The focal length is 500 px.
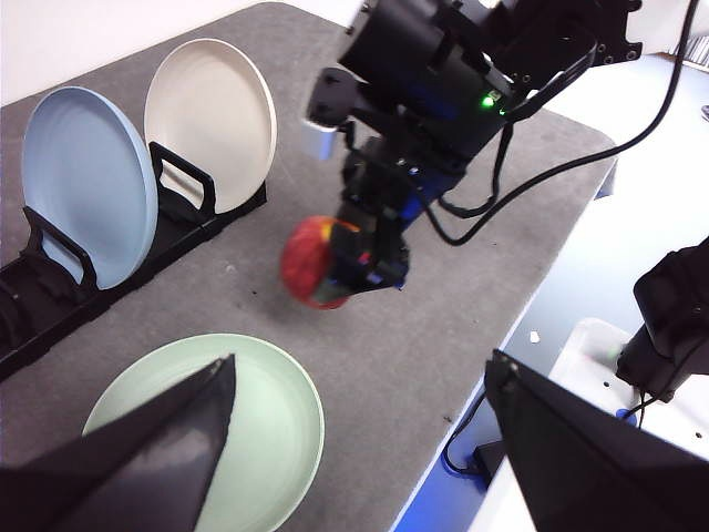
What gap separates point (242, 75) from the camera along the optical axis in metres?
0.583

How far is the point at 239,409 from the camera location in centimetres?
47.1

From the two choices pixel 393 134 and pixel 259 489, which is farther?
pixel 259 489

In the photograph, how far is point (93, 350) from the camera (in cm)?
50.4

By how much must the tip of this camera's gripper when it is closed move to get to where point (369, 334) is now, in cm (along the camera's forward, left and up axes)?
(41.2, -0.7, -4.6)

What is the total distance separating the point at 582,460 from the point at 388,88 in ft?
0.932

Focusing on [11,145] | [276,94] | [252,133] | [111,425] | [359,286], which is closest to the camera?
[111,425]

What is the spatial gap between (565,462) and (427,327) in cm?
46.6

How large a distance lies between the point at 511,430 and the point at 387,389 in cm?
39.6

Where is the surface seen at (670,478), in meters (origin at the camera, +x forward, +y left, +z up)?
(0.068, -0.042, -0.029)

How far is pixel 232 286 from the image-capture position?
571mm

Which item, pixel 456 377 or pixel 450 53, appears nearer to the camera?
pixel 450 53

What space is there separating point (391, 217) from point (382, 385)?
197 millimetres

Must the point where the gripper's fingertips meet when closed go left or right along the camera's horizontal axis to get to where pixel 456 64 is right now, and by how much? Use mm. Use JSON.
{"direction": "right", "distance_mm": 60}

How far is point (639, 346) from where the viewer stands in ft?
1.624

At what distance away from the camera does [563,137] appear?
0.845 meters

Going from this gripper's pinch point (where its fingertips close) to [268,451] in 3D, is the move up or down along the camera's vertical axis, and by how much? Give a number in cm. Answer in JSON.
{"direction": "down", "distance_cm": 13.7}

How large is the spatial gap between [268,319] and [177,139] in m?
0.269

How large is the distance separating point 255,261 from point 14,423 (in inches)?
10.96

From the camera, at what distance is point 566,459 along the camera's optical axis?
93 millimetres

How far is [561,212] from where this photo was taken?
71.4cm

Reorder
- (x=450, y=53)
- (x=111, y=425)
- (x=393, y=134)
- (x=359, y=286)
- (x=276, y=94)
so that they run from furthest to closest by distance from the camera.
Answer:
1. (x=276, y=94)
2. (x=359, y=286)
3. (x=393, y=134)
4. (x=450, y=53)
5. (x=111, y=425)

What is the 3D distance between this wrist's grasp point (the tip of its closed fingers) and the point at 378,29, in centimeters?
23.8

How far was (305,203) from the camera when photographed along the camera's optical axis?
0.677 metres

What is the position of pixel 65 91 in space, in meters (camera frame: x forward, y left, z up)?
(0.491, 0.288, 0.171)

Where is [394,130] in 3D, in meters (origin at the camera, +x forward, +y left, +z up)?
(0.352, -0.023, 0.096)

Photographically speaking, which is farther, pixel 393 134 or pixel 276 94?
pixel 276 94
